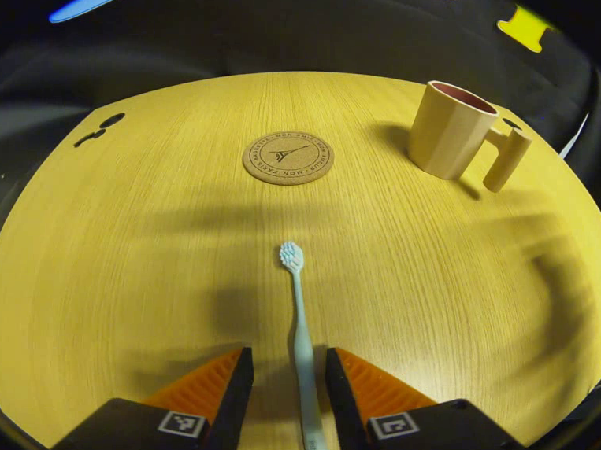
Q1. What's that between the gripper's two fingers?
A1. A toothbrush handle

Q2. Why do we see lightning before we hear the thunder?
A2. Light travels much faster than sound, so the flash reaches us first.

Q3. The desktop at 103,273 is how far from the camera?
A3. Roughly 16.8 cm

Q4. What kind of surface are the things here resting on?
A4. A light wooden tabletop

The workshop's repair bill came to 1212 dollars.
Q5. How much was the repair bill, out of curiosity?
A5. The repair bill was 1212 dollars.

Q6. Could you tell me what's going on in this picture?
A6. A gripper with black and orange fingers reaches over a rounded wooden table, with a pale toothbrush between its fingers. A round coaster with a small tower design lies further back, and a tan mug with a reddish inside stands to the right. Dark material fills the background.

